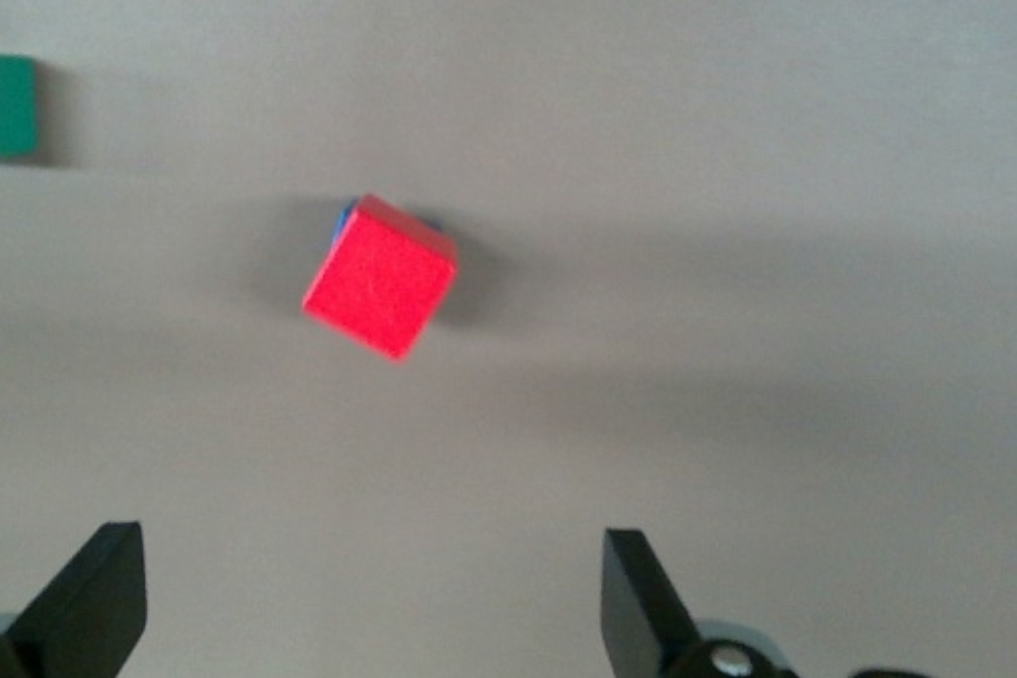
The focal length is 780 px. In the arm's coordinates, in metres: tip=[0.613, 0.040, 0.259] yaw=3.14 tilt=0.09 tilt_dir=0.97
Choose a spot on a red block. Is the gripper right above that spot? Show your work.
Red block: at (390, 269)
Spot straight below the gripper: (425, 319)
Error right in the picture ≈ -0.015 m
Error up in the picture ≈ 0.023 m
Picture right, in the arm's axes = (cos(yaw), sin(yaw)) = (cos(3.14), sin(3.14)) = (-1.000, 0.002)
Picture up, in the arm's axes = (-sin(yaw), cos(yaw)) = (-0.002, -1.000)
Move = error right · picture right + error up · picture up = -0.015 · (-1.000, 0.002) + 0.023 · (-0.002, -1.000) = (0.015, -0.023) m
Target = tip + move = (0.613, 0.040) + (0.015, -0.023) = (0.628, 0.017) m
Distance to move = √(0.015² + (-0.023)²) = 0.027 m
Lined up (within 0.02 m)? 0.027 ≥ 0.02, so no
